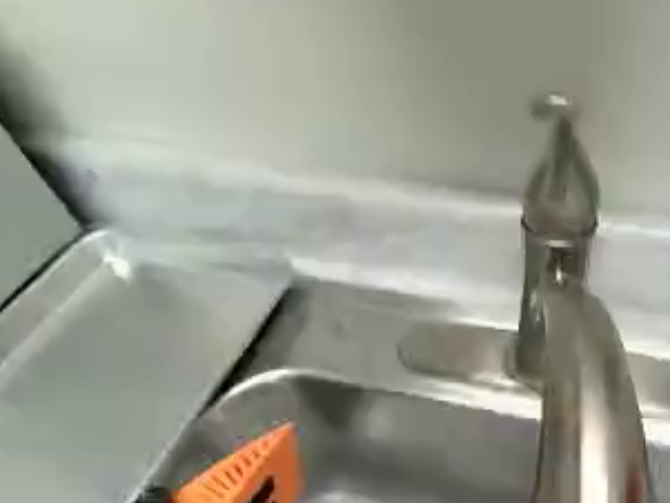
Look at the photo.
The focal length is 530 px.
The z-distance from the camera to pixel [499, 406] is 40 centimetres.
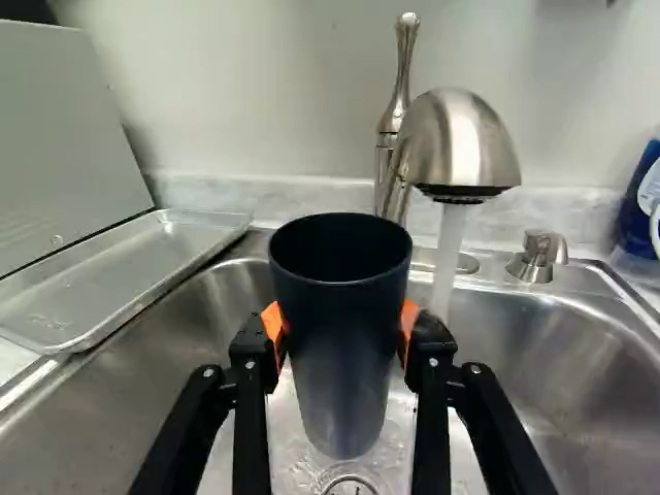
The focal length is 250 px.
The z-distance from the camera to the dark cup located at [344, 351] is 12 centimetres.
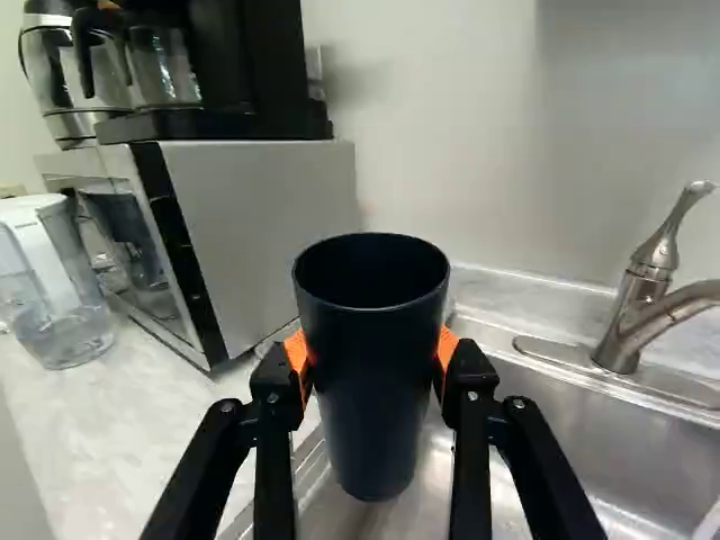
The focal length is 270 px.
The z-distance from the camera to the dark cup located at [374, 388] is 12 centimetres.
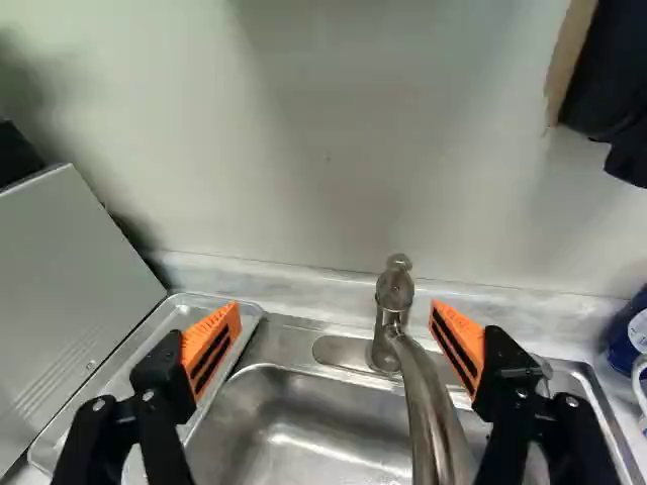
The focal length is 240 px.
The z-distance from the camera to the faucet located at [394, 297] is 29 centimetres.
